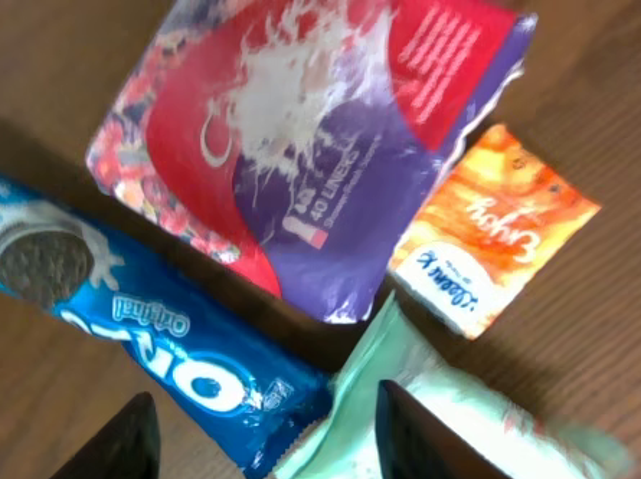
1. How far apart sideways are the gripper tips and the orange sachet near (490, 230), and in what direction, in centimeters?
Right: 9.3 cm
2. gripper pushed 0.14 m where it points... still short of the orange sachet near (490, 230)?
Nope
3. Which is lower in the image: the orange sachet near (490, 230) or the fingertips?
The fingertips
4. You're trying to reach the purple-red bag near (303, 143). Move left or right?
Right
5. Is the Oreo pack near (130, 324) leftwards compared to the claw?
Yep
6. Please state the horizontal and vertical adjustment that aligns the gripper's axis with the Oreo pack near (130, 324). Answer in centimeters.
Left: 5.0 cm, down: 3.0 cm
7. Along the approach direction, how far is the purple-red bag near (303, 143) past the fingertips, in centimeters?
~9.6 cm
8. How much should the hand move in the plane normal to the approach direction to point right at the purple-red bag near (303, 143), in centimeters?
Right: 1.7 cm, up: 3.9 cm
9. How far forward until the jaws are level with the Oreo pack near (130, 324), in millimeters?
~86 mm
